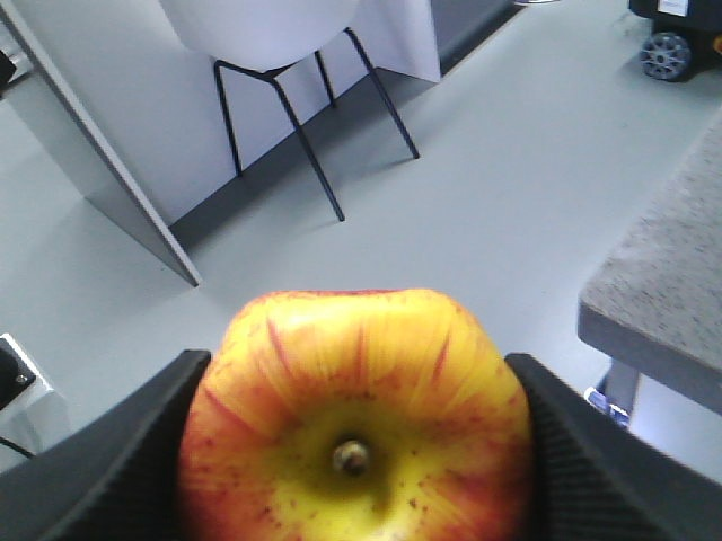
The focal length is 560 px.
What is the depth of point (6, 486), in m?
0.082
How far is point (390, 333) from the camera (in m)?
0.100
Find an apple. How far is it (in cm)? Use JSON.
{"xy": [357, 416], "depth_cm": 9.7}
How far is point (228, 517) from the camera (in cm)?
8.9
